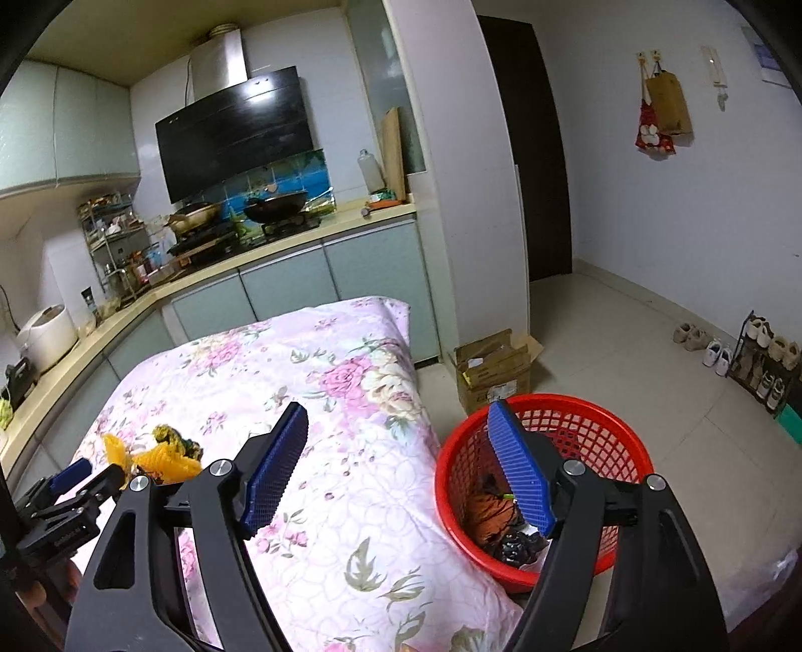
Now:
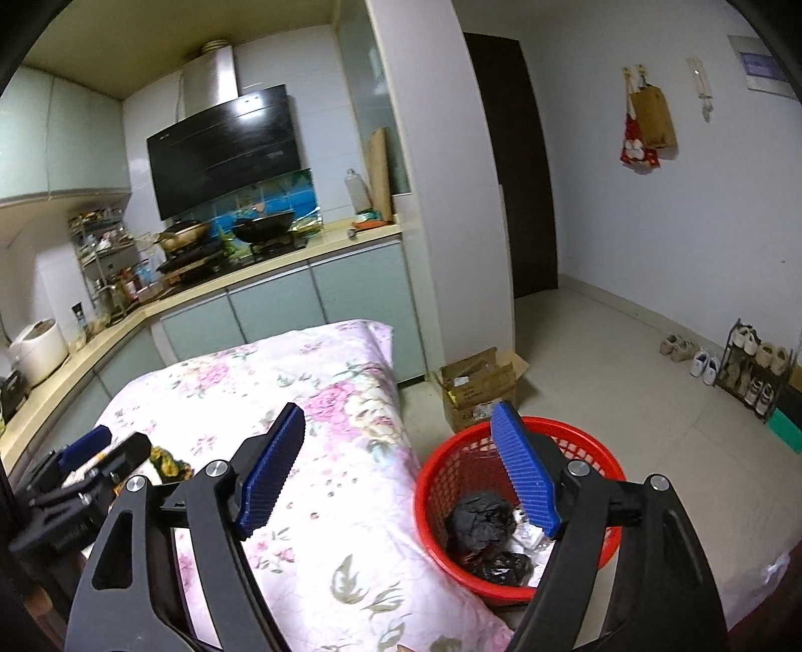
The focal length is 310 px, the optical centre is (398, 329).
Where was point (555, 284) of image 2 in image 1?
[569, 268]
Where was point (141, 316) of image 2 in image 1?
[151, 298]
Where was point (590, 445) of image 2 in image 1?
[614, 424]
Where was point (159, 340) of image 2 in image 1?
[170, 321]
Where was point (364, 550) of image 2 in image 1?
[382, 533]
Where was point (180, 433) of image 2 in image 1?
[189, 412]
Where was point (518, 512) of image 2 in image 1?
hidden
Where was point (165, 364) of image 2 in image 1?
[175, 344]
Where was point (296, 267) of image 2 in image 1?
[309, 246]
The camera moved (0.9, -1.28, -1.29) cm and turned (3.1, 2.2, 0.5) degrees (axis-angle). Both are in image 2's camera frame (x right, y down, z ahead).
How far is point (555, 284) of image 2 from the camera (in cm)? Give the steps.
Same point in image 1: (569, 268)
Lens distortion: too large to triangulate
Depth ~ 224.0 cm
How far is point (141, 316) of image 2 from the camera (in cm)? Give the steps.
Same point in image 1: (151, 298)
Lens distortion: too large to triangulate
Depth ~ 96.8 cm
